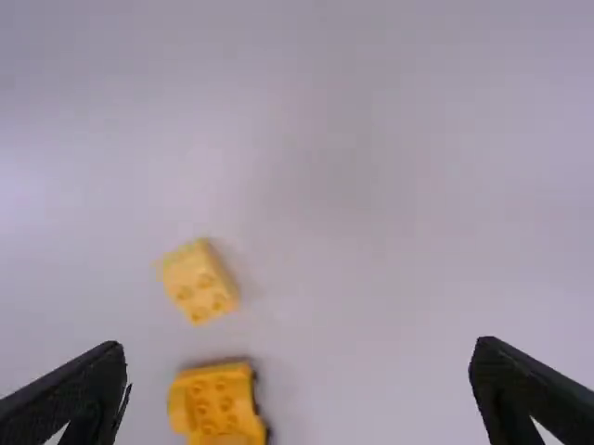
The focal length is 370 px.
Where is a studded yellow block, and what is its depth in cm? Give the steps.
Pixel: (200, 281)
Edges: (178, 247), (218, 316)
Apparent span = √((218 - 178)² + (316 - 247)²) = 80 px
Real span ≈ 5.1 cm
Depth = focal length · real span / apparent span = 370 · 5.1 / 80 = 23.6 cm
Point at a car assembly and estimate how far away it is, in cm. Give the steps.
Pixel: (219, 404)
Edges: (168, 402), (255, 402)
Apparent span = 255 - 168 = 87 px
Real span ≈ 5.7 cm
Depth = focal length · real span / apparent span = 370 · 5.7 / 87 = 24.2 cm
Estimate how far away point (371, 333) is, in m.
0.258
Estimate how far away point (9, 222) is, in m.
0.236
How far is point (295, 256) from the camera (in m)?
0.244
